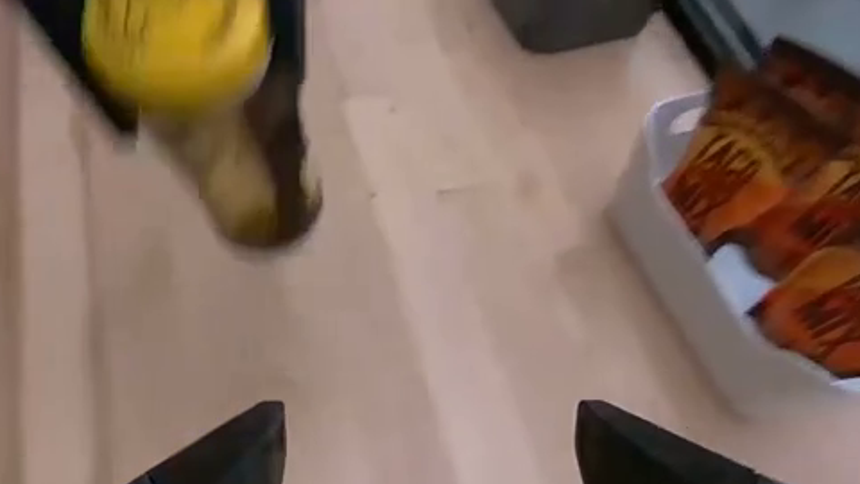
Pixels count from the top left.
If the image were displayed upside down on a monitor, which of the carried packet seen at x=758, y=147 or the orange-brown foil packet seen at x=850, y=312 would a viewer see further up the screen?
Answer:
the orange-brown foil packet
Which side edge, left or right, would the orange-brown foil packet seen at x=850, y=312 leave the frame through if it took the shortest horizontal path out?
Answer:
right
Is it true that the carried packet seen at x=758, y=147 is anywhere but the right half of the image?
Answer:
no
